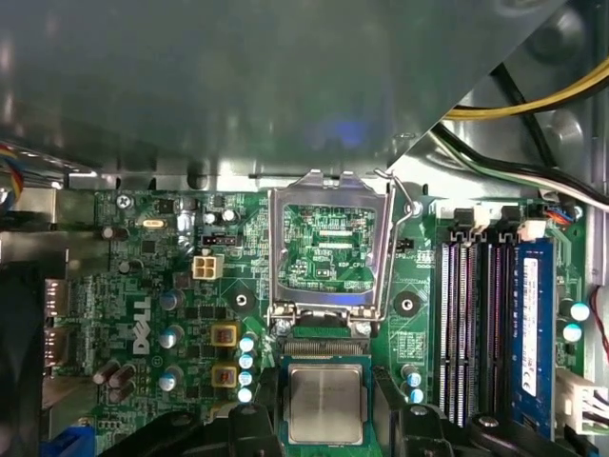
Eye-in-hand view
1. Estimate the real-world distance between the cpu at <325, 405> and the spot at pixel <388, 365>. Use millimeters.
Estimated: 38 mm.
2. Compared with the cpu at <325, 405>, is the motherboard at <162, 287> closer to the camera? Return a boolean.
false
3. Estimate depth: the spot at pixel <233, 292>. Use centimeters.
Roughly 17.3 cm.
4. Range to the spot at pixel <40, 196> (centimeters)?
It's 14.8 cm away.
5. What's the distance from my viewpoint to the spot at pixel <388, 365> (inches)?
Estimated at 6.7 in.
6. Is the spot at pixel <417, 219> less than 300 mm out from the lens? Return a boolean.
true
